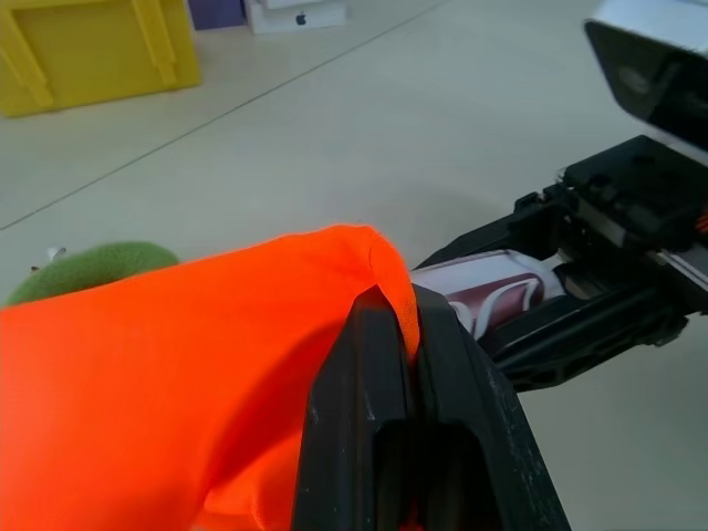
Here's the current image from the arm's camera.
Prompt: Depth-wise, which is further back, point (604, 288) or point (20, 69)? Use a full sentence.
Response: Of point (604, 288) and point (20, 69), the camera is farther from point (20, 69).

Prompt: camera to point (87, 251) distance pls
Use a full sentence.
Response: The photo places point (87, 251) at a depth of 8 in.

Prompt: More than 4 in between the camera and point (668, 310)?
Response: Yes

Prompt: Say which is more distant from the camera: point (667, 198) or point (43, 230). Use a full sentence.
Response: For point (667, 198) versus point (43, 230), the deeper object is point (43, 230).

